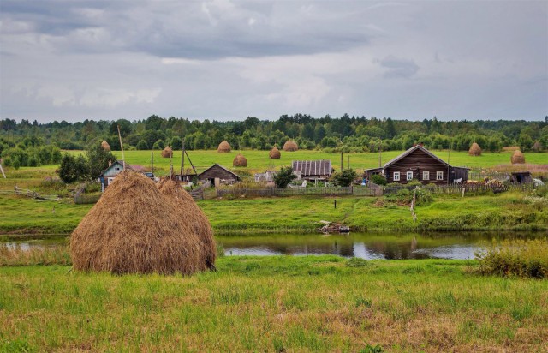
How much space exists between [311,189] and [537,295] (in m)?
39.6

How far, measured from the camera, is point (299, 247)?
33531mm

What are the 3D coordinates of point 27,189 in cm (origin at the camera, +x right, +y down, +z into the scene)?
(-2660, 143, 5806)

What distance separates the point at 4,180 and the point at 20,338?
61.4 metres

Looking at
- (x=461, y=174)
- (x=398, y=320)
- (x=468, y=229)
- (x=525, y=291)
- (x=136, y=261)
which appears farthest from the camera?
(x=461, y=174)

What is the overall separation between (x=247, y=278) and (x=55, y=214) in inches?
1290

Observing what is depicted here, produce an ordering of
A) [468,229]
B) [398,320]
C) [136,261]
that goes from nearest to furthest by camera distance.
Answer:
[398,320] → [136,261] → [468,229]

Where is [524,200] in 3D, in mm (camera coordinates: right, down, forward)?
(20200, 1968, 43344)

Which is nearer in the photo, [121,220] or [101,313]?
[101,313]

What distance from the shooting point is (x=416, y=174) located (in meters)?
59.0

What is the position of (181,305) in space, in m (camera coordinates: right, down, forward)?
(-2.15, 2.99, 12.45)

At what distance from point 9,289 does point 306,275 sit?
1072cm

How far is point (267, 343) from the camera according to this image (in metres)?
9.59

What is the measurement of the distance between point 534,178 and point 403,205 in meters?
21.5

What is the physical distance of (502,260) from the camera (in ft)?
62.2

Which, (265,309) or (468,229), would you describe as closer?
(265,309)

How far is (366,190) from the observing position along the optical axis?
5194cm

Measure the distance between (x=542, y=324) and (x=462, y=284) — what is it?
4.91 meters

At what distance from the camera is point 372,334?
10266 millimetres

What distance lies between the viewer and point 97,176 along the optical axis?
6556 cm

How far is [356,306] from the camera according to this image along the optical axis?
485 inches

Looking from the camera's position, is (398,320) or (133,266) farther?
(133,266)

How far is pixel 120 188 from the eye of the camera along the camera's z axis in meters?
20.1
